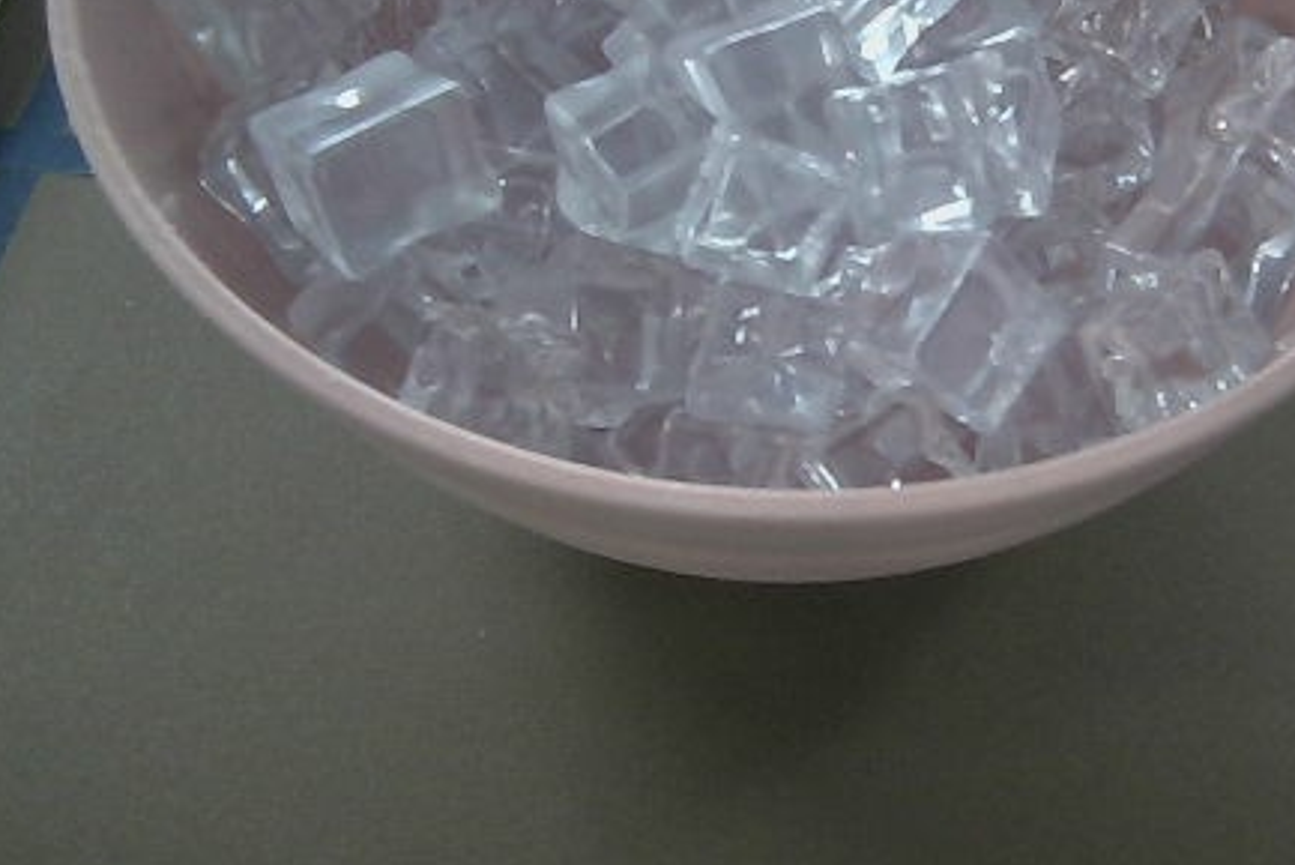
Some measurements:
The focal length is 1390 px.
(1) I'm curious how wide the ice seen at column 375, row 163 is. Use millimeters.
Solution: approx. 27 mm
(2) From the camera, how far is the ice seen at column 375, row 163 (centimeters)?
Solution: approx. 18.5 cm
